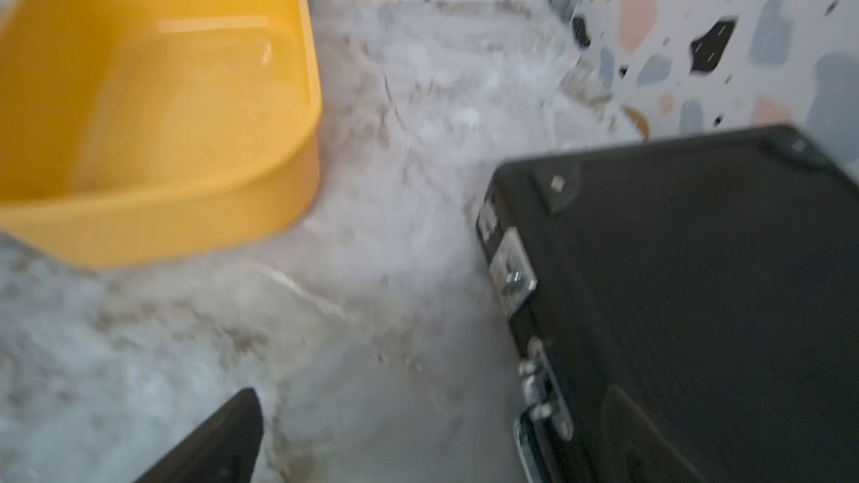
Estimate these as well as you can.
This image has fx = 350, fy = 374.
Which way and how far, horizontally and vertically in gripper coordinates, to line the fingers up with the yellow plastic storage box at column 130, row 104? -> Left: 20.9 cm, up: 3.8 cm
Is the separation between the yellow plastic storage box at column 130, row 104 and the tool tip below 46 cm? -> Yes
